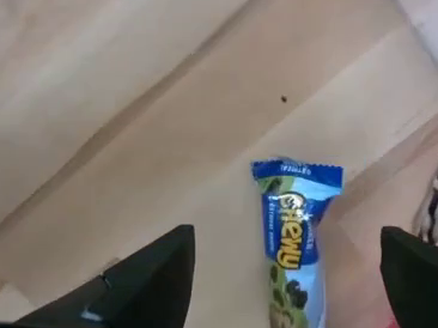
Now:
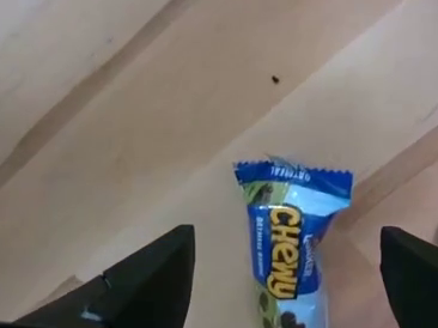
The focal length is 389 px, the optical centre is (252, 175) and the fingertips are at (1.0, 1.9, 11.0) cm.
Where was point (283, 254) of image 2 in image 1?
[289, 231]
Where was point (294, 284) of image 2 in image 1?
[299, 256]
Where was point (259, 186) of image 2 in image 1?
[270, 180]
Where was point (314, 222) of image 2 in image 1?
[314, 204]
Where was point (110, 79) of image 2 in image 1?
[159, 96]
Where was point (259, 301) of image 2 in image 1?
[269, 274]
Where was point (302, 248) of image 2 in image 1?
[305, 226]
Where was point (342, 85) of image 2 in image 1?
[334, 104]
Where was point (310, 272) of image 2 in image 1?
[311, 245]
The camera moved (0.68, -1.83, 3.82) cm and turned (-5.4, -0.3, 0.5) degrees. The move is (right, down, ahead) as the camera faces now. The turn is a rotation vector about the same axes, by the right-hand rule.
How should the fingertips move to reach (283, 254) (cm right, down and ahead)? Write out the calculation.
Same point in image 1: (289, 231)
Lens distortion: small
Corrected for the turn = (289, 231) rotated by (5.4, 0.3, -0.5) degrees = (291, 194)
Disparity in y = 194 - 254 = -60 px
Pixels from centre = 194 - 175 = 19 px
Depth = (focal length * move down - pixels from centre * move ahead) / disparity = (389 * (-1.83) - 19 * 3.82) / (-60) = (-711.87 - 72.58) / (-60) = -784.45 / (-60) = 13.1 cm
Right of the camera = (x - centre x) * depth / focal length = (283 - 252) * 13.1 / 389 = 1.0 cm
Down from the camera = (y - centre y) * depth / focal length = (254 - 175) * 13.1 / 389 = 2.7 cm
From the fingertips = (right, down, depth) - fingertips = (1.0, 2.7, 13.1) - (1.0, 1.9, 11.0) = (0.0, 0.8, 2.1) cm
Between the fingers? no
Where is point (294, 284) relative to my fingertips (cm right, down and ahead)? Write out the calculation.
Same point in image 1: (299, 256)
Lens distortion: small
Corrected for the turn = (299, 256) rotated by (5.4, 0.3, -0.5) degrees = (301, 218)
Disparity in y = 218 - 284 = -66 px
Pixels from centre = 218 - 175 = 43 px
Depth = (focal length * move down - pixels from centre * move ahead) / disparity = (389 * (-1.83) - 43 * 3.82) / (-66) = (-711.87 - 164.26) / (-66) = -876.13 / (-66) = 13.3 cm
Right of the camera = (x - centre x) * depth / focal length = (294 - 252) * 13.3 / 389 = 1.4 cm
Down from the camera = (y - centre y) * depth / focal length = (284 - 175) * 13.3 / 389 = 3.7 cm
From the fingertips = (right, down, depth) - fingertips = (1.4, 3.7, 13.3) - (1.0, 1.9, 11.0) = (0.4, 1.8, 2.3) cm
Between the fingers? no
